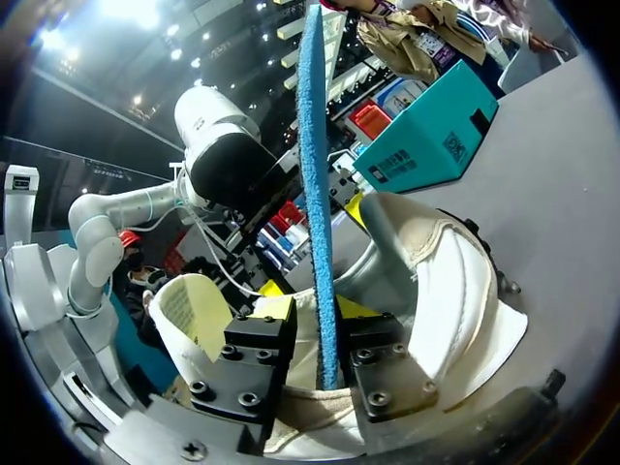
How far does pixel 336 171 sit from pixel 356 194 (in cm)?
2.5

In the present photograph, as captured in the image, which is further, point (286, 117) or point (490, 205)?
point (286, 117)

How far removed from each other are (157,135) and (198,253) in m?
3.854

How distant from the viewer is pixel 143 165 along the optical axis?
4.601m

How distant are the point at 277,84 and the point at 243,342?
7.894 m

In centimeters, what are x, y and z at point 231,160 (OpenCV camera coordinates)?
(-7.2, -5.4, 16.1)

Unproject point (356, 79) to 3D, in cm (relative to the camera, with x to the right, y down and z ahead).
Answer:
(176.6, -594.8, 690.4)

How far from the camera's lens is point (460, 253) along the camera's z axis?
68 mm

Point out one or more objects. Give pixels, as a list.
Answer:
- clamped insole (311,194)

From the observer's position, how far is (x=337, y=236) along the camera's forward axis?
70.4 centimetres

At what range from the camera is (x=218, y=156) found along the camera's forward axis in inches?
6.00

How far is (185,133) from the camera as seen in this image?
0.221 m

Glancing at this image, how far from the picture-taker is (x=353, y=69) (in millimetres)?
6670

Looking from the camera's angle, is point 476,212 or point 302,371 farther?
point 476,212

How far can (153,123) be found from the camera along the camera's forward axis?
4094mm

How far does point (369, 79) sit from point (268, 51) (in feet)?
14.421

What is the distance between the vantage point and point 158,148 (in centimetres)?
471.6

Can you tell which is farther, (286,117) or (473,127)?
(286,117)
